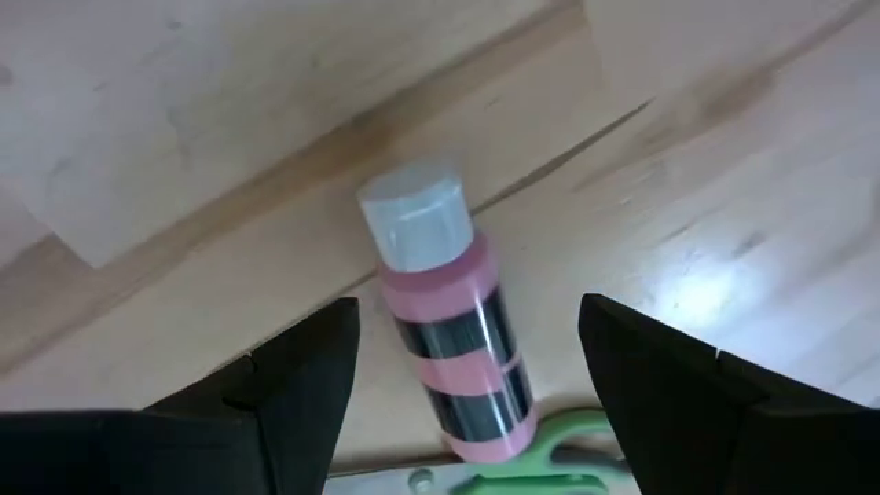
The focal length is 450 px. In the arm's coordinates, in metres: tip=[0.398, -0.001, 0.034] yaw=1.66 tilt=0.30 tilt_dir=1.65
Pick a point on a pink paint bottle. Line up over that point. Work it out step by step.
Pink paint bottle: pixel (437, 268)
Where the gripper would land: (464, 299)
Error right in the picture ≈ -0.006 m
Error up in the picture ≈ 0.009 m
Picture right, in the arm's axes = (cos(yaw), sin(yaw)) = (cos(1.66), sin(1.66)) = (-0.089, 0.996)
Picture up, in the arm's axes = (-sin(yaw), cos(yaw)) = (-0.996, -0.089)
Move = error right × picture right + error up × picture up = -0.006 × (-0.089, 0.996) + 0.009 × (-0.996, -0.089) = (-0.008, -0.007) m
Goal = tip + move = (0.398, -0.001) + (-0.008, -0.007) = (0.390, -0.008) m
Length of the move = √((-0.008)² + (-0.007)²) = 0.011 m
Lined up before moving (within 0.02 m)? 0.011 < 0.02, so yes
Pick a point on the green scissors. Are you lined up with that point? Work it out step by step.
Green scissors: pixel (554, 469)
Where the gripper would land: (464, 299)
Error right in the picture ≈ 0.055 m
Error up in the picture ≈ -0.104 m
Picture right, in the arm's axes = (cos(yaw), sin(yaw)) = (cos(1.66), sin(1.66)) = (-0.089, 0.996)
Picture up, in the arm's axes = (-sin(yaw), cos(yaw)) = (-0.996, -0.089)
Move = error right × picture right + error up × picture up = 0.055 × (-0.089, 0.996) + (-0.104) × (-0.996, -0.089) = (0.099, 0.064) m
Goal = tip + move = (0.398, -0.001) + (0.099, 0.064) = (0.497, 0.063) m
Length of the move = √(0.099² + 0.064²) = 0.118 m
Lined up (within 0.02 m)? 0.118 ≥ 0.02, so no
